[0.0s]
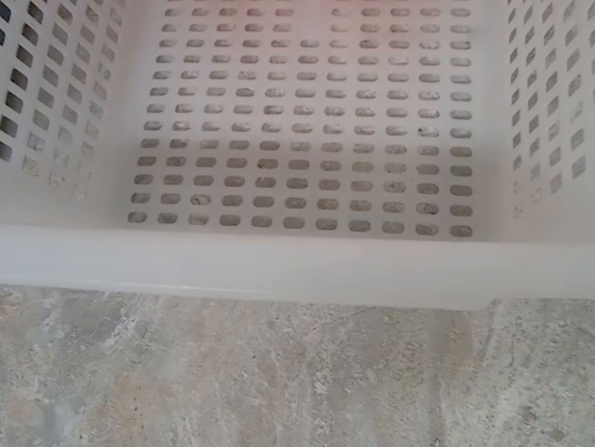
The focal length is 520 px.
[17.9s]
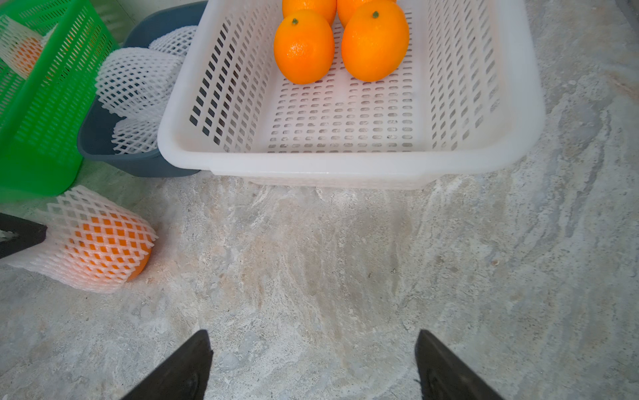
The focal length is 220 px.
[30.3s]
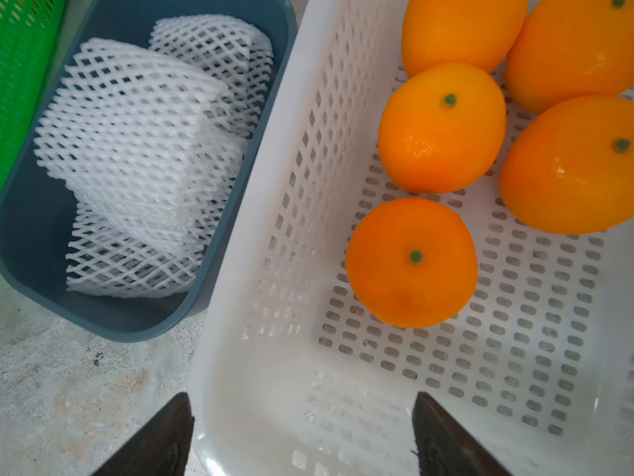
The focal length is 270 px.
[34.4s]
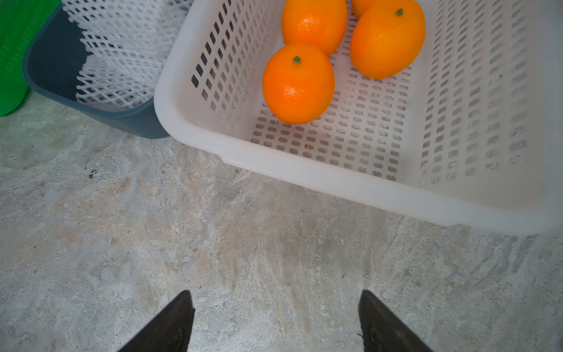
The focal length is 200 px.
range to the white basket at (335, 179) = 0.122 m.
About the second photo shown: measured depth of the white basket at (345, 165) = 0.147 m.
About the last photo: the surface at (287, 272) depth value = 0.207 m.
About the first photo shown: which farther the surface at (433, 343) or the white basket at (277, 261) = The surface at (433, 343).
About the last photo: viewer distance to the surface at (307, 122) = 0.218 m.
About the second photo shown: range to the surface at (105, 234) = 0.231 m.
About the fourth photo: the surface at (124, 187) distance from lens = 0.238 m.
